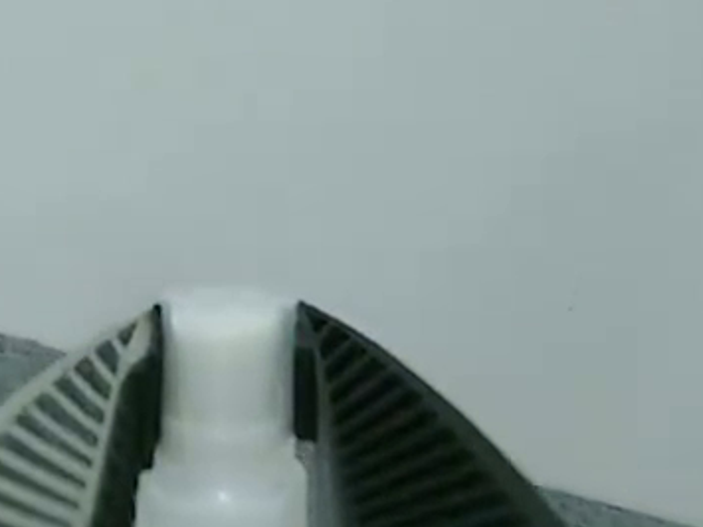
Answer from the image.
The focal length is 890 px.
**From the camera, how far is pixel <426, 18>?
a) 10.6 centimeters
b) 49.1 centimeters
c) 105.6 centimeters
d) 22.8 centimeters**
b)

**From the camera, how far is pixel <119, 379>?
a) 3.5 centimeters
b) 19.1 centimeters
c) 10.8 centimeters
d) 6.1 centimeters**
c)

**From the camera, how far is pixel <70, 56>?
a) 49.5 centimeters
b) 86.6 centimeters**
a)

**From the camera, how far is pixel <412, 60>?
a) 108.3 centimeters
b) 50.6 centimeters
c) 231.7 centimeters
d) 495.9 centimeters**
b)

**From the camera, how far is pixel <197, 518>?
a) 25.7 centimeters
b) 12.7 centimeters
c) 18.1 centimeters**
b)

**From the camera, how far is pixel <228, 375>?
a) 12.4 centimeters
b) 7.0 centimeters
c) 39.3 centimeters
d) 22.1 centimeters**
a)

